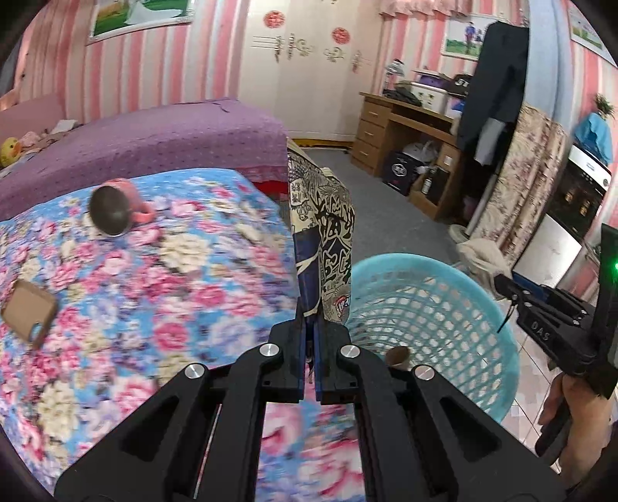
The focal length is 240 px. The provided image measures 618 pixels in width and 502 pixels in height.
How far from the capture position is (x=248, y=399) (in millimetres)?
55

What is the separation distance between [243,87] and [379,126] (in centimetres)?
130.8

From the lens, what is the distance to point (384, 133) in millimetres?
1788

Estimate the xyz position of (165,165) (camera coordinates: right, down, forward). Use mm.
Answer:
(-584, -327, 805)

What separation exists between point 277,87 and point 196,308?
2.403 meters

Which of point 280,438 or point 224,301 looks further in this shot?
point 224,301

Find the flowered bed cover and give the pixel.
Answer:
(135, 290)

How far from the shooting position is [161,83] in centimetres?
180.7

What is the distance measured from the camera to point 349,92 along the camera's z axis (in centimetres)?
228.0

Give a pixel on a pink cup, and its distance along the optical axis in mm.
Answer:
(115, 212), 270 mm

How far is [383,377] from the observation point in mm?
63

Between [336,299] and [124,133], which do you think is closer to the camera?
[336,299]

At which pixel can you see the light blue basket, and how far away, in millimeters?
(443, 309), 312 millimeters

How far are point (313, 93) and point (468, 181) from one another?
1748 mm

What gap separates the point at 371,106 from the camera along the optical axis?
1.841 m

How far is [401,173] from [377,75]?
1.532 m

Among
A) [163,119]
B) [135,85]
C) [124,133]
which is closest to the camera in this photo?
[124,133]

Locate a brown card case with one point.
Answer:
(27, 313)

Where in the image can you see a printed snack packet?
(322, 239)

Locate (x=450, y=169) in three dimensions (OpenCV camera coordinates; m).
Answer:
(0.950, -0.510, 1.338)

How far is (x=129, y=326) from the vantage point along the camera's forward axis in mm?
169

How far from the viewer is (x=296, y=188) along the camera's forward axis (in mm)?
95
